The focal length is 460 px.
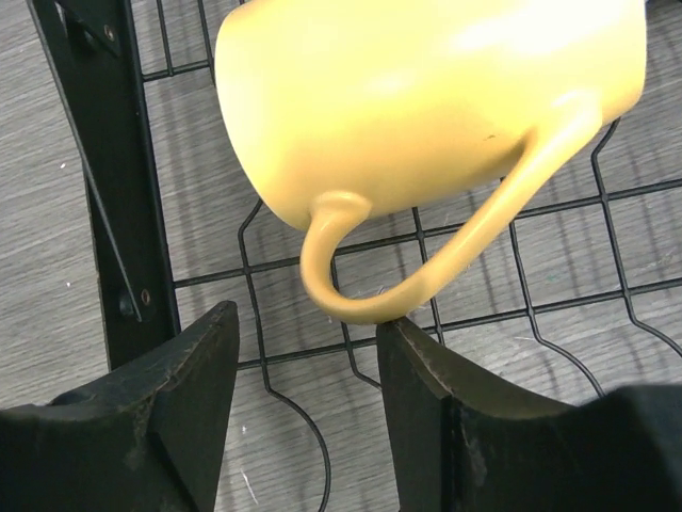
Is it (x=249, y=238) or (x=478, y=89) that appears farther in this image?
(x=249, y=238)

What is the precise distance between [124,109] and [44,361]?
0.126m

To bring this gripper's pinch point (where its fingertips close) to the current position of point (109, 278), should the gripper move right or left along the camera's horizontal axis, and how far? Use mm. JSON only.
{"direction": "left", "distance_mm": 60}

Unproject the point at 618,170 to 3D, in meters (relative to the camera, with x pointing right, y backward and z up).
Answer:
(0.120, -0.205, 0.037)

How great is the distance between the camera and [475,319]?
0.201 m

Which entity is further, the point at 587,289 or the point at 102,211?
the point at 587,289

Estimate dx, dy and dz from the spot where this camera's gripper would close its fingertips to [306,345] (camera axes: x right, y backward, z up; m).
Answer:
(-0.004, -0.056, -0.020)

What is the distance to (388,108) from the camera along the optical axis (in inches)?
4.70

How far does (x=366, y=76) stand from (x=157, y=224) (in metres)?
0.105

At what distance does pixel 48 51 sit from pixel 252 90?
5.4 centimetres

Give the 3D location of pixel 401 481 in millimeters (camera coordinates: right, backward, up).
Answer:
(14, -111, -54)

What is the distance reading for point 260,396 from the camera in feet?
0.667

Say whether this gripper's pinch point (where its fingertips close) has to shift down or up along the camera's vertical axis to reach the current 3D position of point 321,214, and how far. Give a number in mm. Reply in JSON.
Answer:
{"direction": "up", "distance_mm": 32}

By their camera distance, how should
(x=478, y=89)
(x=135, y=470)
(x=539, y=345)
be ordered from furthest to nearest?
(x=539, y=345) → (x=478, y=89) → (x=135, y=470)

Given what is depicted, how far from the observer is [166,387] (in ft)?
0.259

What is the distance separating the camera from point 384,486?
198 millimetres

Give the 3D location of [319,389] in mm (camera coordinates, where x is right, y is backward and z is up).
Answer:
(-10, -202, -59)

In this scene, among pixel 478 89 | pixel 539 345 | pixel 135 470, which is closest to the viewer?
pixel 135 470

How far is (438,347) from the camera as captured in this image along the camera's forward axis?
0.351ft

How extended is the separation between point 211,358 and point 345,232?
0.054 m

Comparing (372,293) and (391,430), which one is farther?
(372,293)

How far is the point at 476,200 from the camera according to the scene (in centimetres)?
20.8

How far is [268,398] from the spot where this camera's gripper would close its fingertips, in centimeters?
7.3

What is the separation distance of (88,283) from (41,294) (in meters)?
0.025

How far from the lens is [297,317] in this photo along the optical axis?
0.206 meters

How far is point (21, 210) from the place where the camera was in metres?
0.215

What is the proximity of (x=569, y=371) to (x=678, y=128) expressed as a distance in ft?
0.377
